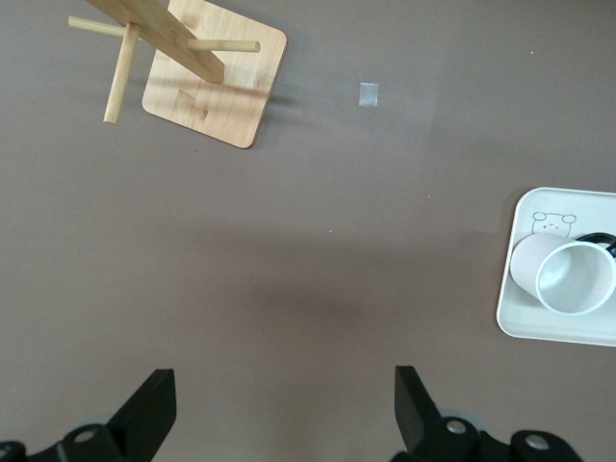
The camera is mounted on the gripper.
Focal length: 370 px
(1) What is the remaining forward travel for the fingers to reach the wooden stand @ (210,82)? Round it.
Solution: 0.35m
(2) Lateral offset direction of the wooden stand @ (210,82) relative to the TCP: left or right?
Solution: left
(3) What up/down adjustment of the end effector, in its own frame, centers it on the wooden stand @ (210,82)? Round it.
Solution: up: 0.24m
